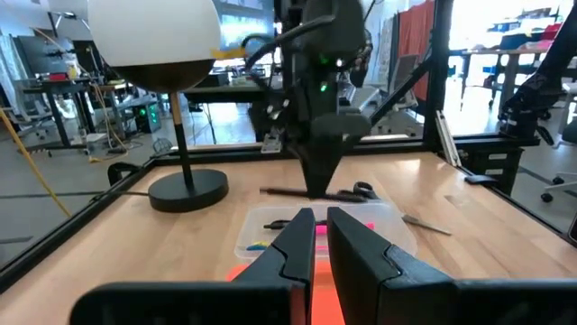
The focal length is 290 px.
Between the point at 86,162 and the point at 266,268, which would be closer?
the point at 266,268

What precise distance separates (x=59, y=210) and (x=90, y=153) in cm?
164.5

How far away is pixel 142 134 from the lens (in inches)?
185.98

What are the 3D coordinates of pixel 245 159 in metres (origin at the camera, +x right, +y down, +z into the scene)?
(-0.119, -0.017, 0.768)

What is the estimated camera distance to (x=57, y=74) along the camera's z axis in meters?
3.78

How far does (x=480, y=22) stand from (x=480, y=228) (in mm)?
4709

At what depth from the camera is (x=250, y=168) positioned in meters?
0.72

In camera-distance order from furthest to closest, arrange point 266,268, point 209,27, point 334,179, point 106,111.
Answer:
point 106,111
point 334,179
point 209,27
point 266,268

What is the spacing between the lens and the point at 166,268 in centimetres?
38.6

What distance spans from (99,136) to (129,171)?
13.363 ft

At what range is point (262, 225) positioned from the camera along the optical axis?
1.547 ft

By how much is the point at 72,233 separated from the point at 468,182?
0.72 meters

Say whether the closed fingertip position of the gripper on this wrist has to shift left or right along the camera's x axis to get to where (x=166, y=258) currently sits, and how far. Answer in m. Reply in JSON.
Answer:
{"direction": "left", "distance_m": 0.184}

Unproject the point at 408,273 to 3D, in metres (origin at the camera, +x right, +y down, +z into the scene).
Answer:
(0.025, 0.022, 0.061)

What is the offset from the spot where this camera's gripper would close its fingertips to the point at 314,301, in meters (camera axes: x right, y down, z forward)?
(0.015, 0.127, 0.203)

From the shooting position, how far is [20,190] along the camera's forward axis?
116.15 inches

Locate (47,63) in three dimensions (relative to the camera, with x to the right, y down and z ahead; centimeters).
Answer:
(-334.2, -139.8, 396.4)

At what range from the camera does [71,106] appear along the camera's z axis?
4452 mm

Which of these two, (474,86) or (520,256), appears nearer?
(520,256)

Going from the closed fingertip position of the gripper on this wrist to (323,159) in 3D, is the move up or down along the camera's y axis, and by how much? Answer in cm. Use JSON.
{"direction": "up", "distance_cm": 2.7}

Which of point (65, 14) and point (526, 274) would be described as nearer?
point (526, 274)

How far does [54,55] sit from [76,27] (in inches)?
30.31

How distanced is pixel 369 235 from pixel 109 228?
0.53 metres

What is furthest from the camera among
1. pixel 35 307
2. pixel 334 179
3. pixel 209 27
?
pixel 334 179

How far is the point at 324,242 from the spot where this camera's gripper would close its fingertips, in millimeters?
317

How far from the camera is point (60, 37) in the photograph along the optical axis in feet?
14.37

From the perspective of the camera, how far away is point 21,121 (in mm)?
4362
